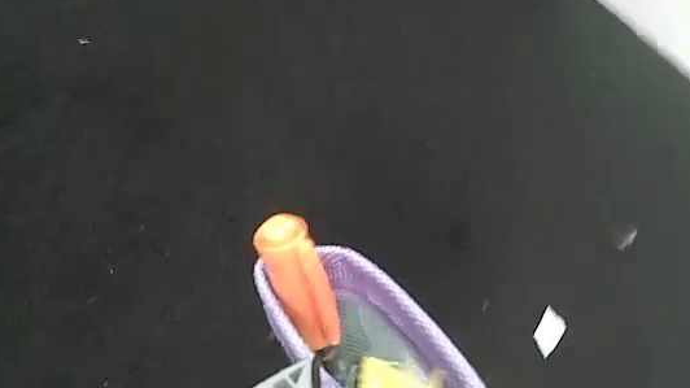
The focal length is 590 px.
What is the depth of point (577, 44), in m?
0.43
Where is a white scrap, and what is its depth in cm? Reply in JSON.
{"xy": [550, 331], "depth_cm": 39.9}
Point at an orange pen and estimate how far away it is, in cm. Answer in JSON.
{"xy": [305, 292], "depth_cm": 15.9}
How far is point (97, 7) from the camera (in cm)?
27.4
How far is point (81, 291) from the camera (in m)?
0.26
